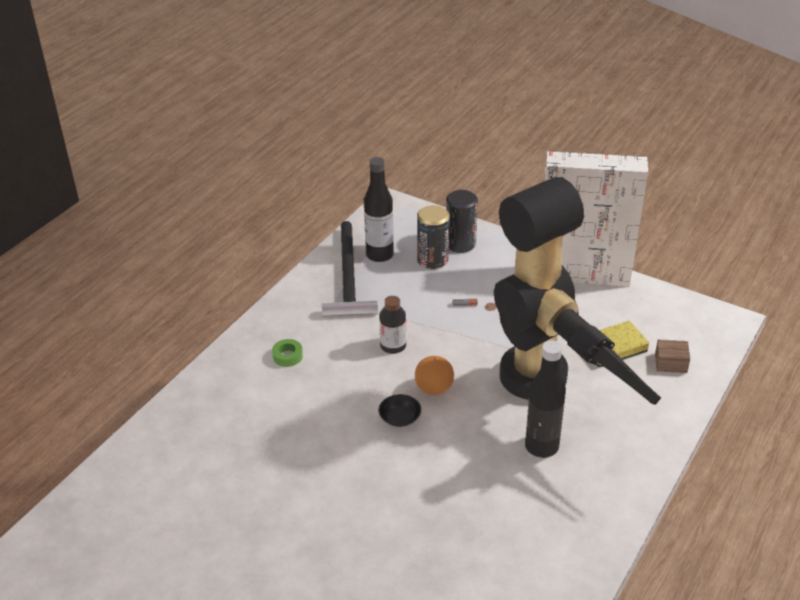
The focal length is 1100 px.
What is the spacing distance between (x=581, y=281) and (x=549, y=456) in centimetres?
48.0

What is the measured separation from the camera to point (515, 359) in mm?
1993

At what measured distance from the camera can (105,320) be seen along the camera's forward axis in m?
3.285

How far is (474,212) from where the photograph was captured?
88.96 inches

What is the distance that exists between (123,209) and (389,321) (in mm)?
1952

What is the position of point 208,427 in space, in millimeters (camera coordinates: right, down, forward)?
(-339, 226, 1944)

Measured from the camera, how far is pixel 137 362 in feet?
10.313

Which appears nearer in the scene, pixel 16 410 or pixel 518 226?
pixel 518 226

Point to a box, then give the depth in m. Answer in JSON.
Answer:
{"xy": [604, 214], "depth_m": 2.119}

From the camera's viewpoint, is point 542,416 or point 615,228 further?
point 615,228

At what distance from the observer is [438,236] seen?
2.218m

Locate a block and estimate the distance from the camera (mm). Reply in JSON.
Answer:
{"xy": [672, 356], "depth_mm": 2016}

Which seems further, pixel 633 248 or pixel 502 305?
pixel 633 248

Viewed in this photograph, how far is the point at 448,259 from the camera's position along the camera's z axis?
2.293 m

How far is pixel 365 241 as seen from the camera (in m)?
2.290

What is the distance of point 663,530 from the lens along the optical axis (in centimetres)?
266.6

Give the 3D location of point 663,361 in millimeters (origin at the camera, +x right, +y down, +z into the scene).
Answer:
(486, 113, 2021)

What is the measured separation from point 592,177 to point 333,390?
630mm

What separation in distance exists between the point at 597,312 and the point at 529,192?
47.8cm
